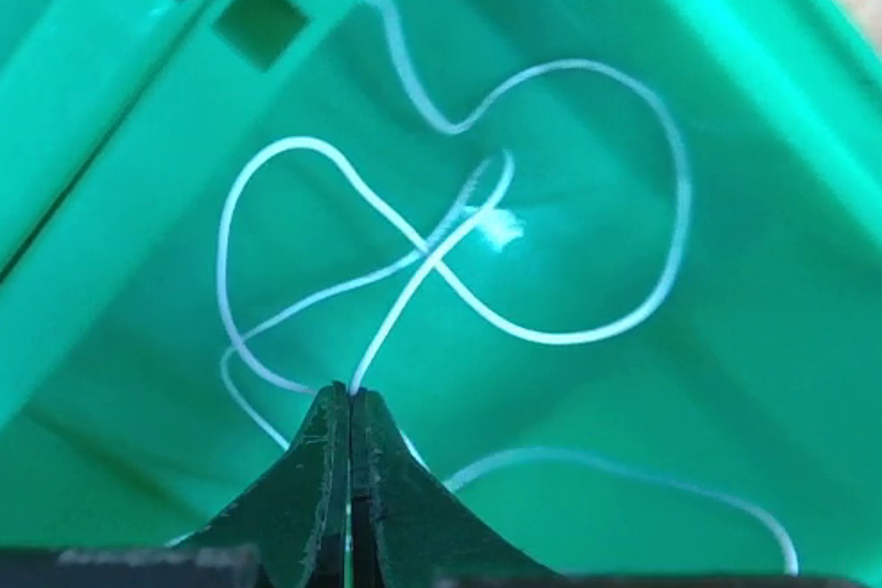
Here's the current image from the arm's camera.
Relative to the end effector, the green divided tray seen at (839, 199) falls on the right.
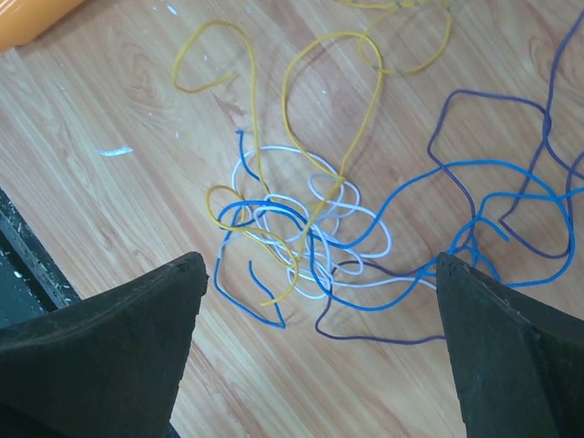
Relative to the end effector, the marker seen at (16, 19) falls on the left.
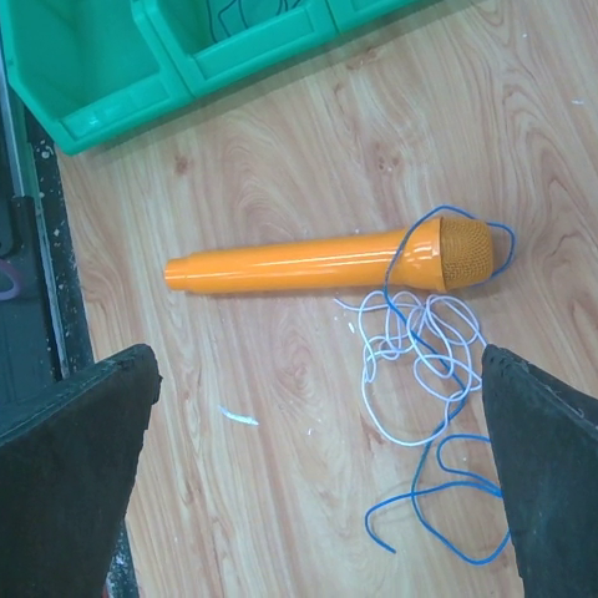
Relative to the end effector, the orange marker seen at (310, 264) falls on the left.
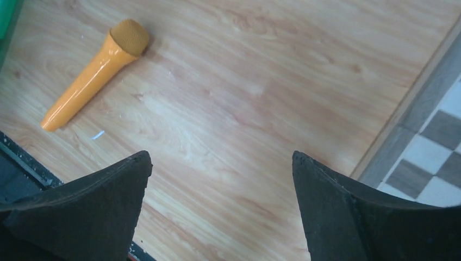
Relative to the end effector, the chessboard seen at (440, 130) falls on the right.
